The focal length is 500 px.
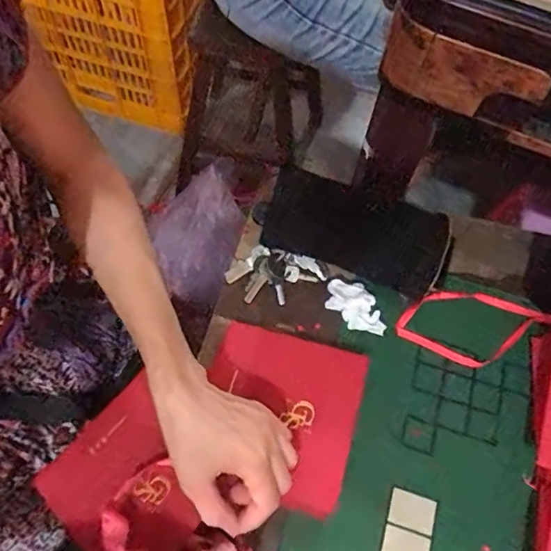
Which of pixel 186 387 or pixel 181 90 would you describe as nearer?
pixel 186 387

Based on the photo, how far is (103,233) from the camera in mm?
418

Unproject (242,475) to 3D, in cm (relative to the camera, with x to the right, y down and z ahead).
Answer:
(-2.5, 14.9, 37.0)

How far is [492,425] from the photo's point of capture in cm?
46.5

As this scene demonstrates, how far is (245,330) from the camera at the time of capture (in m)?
0.491

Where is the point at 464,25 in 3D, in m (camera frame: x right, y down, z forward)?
(0.147, -0.195, 0.387)

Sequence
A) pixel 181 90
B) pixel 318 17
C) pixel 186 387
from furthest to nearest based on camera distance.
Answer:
pixel 181 90 → pixel 318 17 → pixel 186 387

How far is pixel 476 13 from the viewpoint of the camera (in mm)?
377

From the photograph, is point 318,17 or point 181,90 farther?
point 181,90

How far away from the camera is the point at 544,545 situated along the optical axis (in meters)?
0.391

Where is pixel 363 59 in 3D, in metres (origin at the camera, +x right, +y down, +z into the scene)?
(0.128, -0.313, 0.721)

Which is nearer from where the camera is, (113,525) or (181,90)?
(113,525)

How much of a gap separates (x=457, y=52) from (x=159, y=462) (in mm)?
424

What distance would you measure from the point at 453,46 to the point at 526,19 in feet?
0.182

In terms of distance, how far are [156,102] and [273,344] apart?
2.881 feet

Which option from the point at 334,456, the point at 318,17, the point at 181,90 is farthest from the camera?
the point at 181,90

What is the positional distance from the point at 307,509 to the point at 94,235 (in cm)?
29.3

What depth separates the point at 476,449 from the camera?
0.456 metres

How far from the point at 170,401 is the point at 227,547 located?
0.119m

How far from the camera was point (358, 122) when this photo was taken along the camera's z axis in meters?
1.232

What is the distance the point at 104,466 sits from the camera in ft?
1.452

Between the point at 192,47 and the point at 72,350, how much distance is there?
88.7cm

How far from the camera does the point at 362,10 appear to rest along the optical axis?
694mm
